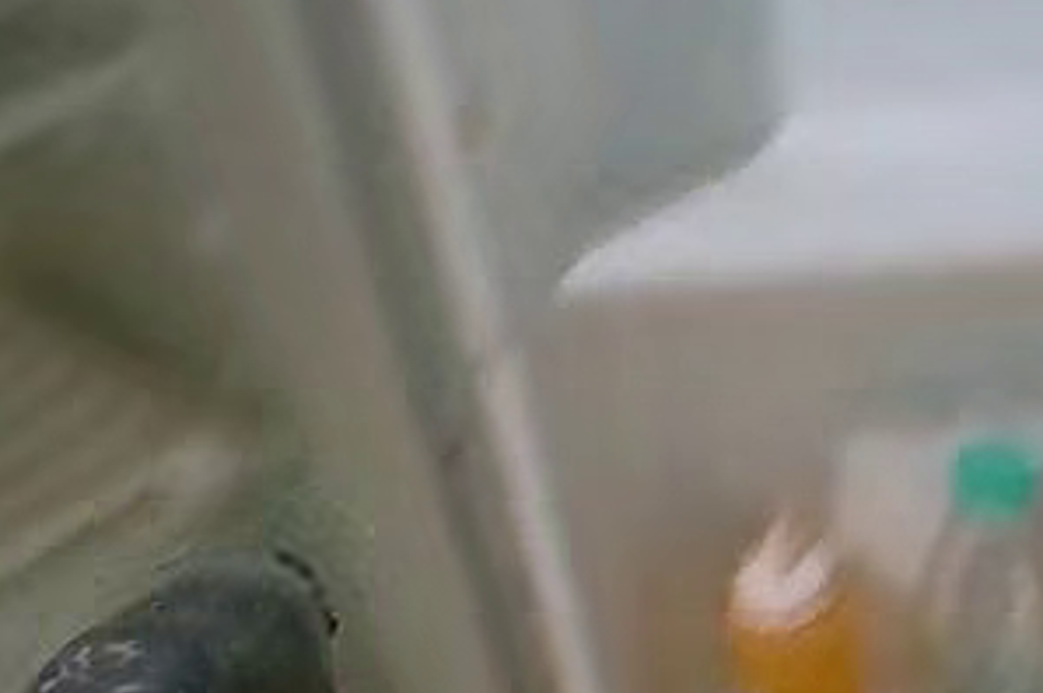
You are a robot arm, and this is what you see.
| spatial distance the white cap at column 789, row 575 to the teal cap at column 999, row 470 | 9.1 centimeters. |
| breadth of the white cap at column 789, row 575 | 3.6 centimeters. |
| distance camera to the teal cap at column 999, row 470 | 50.0 centimeters. |
